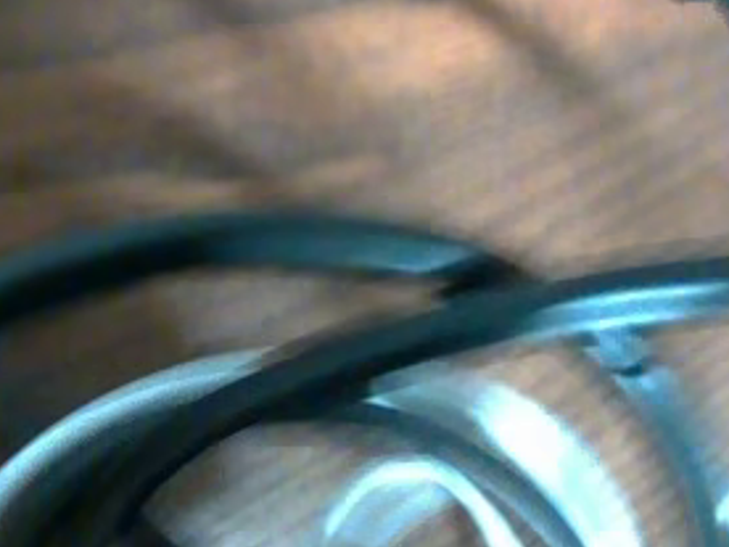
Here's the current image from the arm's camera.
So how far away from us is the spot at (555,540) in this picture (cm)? The camera's distance to the spot at (555,540) comes out to 13 centimetres.
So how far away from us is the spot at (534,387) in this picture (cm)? The camera's distance to the spot at (534,387) comes out to 14 centimetres.
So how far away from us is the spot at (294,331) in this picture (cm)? The camera's distance to the spot at (294,331) comes out to 12 centimetres.
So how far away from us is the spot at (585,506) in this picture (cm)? The camera's distance to the spot at (585,506) comes out to 14 centimetres.
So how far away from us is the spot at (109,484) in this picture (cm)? The camera's distance to the spot at (109,484) comes out to 10 centimetres.
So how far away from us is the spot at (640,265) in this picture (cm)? The camera's distance to the spot at (640,265) comes out to 15 centimetres.
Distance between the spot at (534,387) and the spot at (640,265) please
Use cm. Straight-line distance, the spot at (534,387) to the spot at (640,265): 3 centimetres.
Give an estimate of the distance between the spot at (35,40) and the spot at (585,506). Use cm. The 3D distance between the spot at (35,40) and the spot at (585,506) comes to 11 centimetres.
